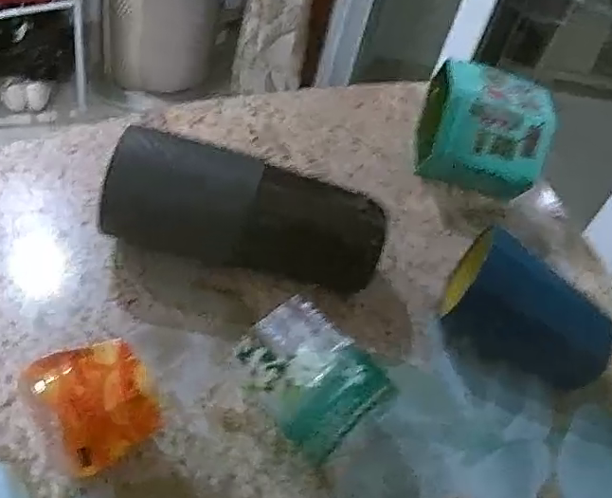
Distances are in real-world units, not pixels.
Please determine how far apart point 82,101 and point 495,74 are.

57.5 in

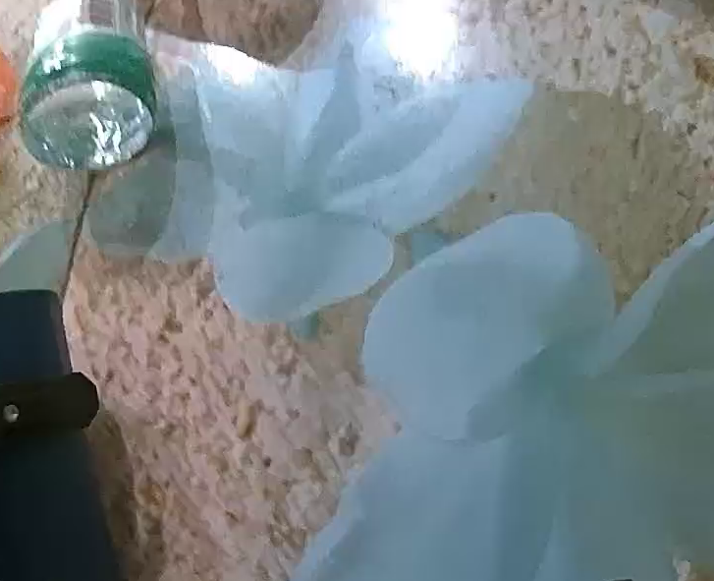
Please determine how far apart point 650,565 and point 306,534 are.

4.7 in

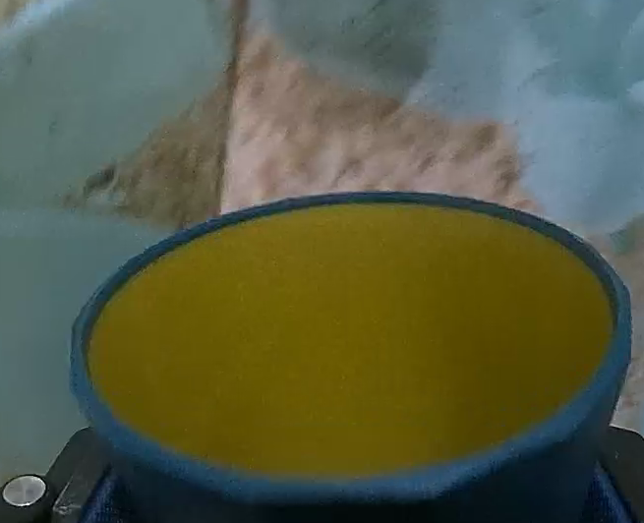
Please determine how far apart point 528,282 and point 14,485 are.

3.5 in

